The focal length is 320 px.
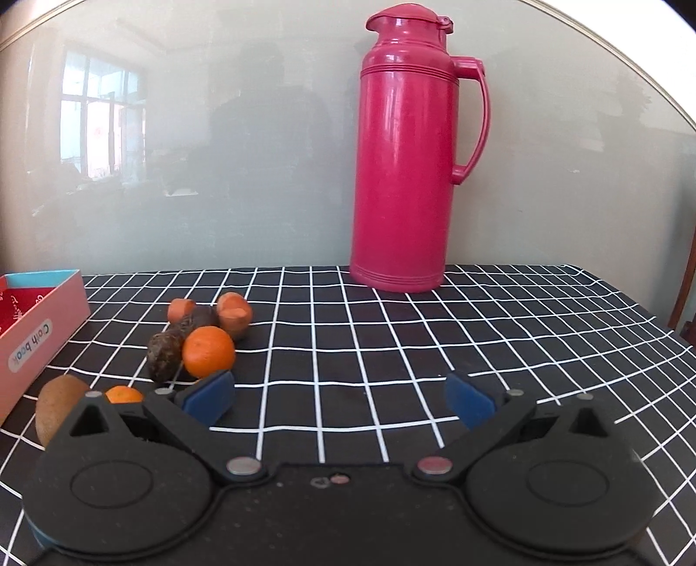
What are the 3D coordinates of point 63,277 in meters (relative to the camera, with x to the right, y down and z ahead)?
(-0.327, -0.022, 0.276)

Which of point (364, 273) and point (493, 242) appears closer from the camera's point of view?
point (364, 273)

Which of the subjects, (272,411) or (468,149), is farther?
(468,149)

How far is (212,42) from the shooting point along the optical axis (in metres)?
0.339

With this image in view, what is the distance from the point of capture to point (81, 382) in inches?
6.31

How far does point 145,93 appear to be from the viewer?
1.160 feet

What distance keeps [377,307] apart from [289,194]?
0.720 ft

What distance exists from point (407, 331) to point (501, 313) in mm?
132

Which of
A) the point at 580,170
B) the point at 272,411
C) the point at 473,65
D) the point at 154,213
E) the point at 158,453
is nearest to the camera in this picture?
the point at 158,453

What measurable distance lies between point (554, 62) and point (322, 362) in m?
0.660

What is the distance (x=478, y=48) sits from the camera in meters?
0.378

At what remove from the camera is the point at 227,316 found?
0.276m

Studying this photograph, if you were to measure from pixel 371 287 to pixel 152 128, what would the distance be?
0.407 metres

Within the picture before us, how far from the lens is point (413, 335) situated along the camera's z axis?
30.9 cm

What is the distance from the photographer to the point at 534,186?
19.17 inches

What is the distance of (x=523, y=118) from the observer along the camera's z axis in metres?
0.434

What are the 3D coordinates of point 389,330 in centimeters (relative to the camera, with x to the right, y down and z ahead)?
(4.8, 3.3, 31.7)

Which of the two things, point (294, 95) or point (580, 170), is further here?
point (580, 170)

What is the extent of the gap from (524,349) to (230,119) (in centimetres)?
47.6

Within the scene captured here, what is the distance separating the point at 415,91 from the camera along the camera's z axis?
308mm

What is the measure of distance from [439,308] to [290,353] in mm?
184

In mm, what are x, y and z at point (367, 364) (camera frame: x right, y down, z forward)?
(22, 56, 266)

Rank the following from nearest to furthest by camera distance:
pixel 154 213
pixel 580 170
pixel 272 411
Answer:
pixel 272 411, pixel 154 213, pixel 580 170
